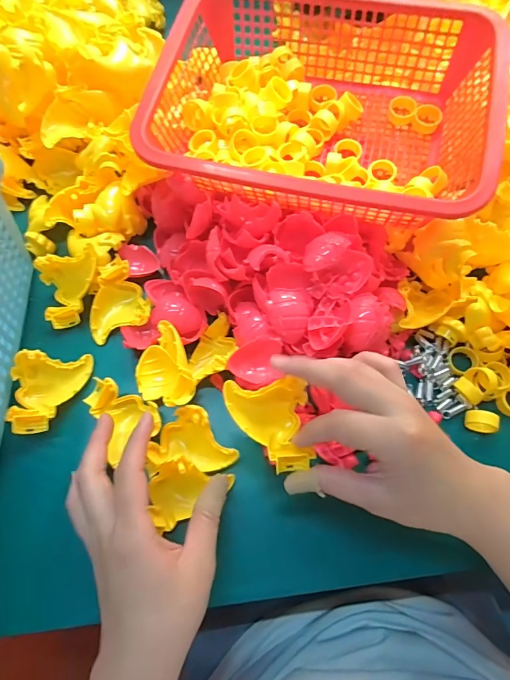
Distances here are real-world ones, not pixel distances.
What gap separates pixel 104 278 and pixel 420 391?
1.012ft

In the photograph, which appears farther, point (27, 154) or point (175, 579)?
point (27, 154)

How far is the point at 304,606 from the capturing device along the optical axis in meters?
0.392

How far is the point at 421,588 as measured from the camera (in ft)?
1.359

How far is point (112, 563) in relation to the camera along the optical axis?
9.34 inches

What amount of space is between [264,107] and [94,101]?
0.186m

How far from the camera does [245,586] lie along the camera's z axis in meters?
0.307

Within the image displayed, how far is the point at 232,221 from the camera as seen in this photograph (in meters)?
0.338

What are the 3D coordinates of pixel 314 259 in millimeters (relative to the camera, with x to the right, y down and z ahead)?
(49, -66, 314)

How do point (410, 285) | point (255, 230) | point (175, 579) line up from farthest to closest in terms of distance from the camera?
point (410, 285), point (255, 230), point (175, 579)

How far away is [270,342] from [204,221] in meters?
0.125

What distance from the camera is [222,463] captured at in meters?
0.308

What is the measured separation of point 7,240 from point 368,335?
312 millimetres

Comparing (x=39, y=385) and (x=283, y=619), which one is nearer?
(x=39, y=385)

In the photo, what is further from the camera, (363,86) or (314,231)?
(363,86)

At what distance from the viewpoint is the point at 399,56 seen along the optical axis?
0.368 metres

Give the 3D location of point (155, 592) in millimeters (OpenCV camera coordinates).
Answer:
(-59, 151, 228)

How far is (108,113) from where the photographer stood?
1.373 ft

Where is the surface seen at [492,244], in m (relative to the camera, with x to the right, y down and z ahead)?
(0.214, -0.086, 0.340)

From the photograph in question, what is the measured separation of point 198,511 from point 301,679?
7.19 inches

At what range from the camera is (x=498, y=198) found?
36.5 centimetres

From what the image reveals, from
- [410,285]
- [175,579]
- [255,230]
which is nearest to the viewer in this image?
[175,579]

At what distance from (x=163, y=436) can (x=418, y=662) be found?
28.1 cm
